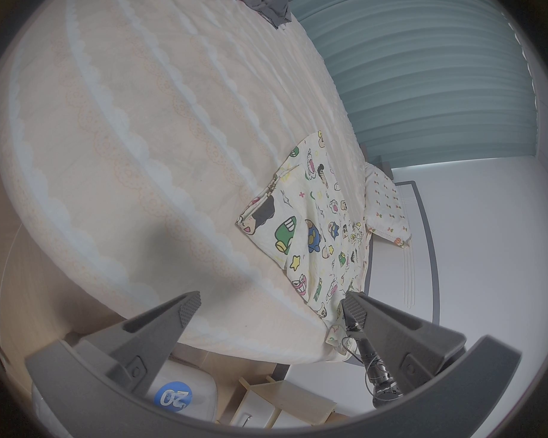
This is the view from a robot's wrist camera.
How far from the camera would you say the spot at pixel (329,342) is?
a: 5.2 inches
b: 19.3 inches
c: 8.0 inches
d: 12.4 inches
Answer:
d
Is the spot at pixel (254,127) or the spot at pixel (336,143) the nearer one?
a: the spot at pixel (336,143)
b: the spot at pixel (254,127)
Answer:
b
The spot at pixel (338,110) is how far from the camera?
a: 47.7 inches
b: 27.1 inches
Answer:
b
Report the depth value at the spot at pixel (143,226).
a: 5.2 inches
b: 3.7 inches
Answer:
b
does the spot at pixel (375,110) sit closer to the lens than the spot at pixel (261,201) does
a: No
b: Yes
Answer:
a
